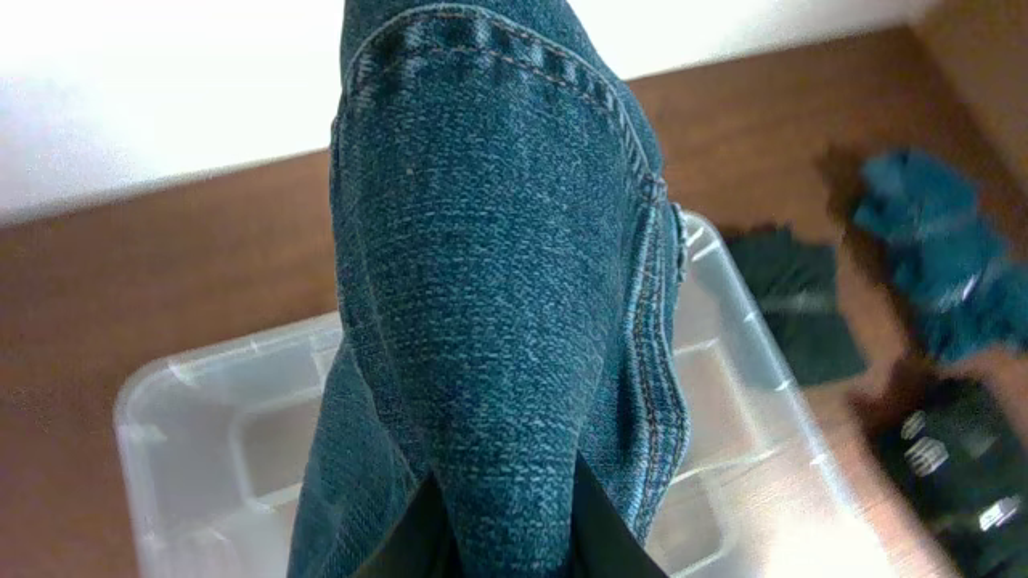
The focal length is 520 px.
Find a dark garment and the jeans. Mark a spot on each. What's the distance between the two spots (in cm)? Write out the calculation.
Dark garment: at (787, 267), depth ≈ 50.6 cm
Jeans: at (505, 215), depth ≈ 8.0 cm
Gap in the image plane ≈ 26.8 cm
Depth gap = 50.6 - 8.0 = 42.6 cm
Straight-line distance = √(gap in the image plane² + depth gap²) = √(26.8² + 42.6²) = 50.3 cm
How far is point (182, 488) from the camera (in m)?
0.29
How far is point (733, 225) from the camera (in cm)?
55.3
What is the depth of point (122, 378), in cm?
40.1
